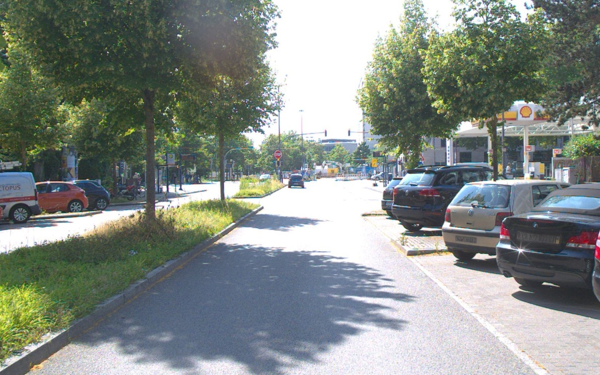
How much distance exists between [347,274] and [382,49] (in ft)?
53.8

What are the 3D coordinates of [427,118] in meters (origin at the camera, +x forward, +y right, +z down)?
(24.40, 5.06, -2.61)

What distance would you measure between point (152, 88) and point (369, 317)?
7760 mm

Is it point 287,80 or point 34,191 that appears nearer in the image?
point 34,191

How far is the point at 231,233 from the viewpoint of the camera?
53.7ft

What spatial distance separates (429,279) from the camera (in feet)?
30.5

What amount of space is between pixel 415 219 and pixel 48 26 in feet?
31.4

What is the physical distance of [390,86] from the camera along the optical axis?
23371 millimetres

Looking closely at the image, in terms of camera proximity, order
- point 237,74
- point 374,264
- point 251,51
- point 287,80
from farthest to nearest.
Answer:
1. point 287,80
2. point 237,74
3. point 251,51
4. point 374,264

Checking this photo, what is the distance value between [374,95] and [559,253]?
18167 millimetres

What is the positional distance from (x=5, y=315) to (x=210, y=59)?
367 inches

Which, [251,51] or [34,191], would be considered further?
[34,191]

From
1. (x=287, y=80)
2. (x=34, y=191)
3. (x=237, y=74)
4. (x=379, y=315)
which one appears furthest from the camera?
(x=287, y=80)

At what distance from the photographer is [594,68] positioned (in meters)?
23.7

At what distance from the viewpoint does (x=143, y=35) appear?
1218 centimetres

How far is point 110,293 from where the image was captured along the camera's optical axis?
728 cm

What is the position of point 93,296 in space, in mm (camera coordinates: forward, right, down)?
(7011, -2278, 1149)

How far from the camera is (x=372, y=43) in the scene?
26.1 m

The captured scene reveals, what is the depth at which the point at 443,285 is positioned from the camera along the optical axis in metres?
8.66

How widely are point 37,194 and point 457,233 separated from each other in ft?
56.5

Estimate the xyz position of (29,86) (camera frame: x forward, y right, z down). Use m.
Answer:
(25.29, -10.77, -3.86)

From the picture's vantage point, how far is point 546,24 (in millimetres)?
13794

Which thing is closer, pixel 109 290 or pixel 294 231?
pixel 109 290
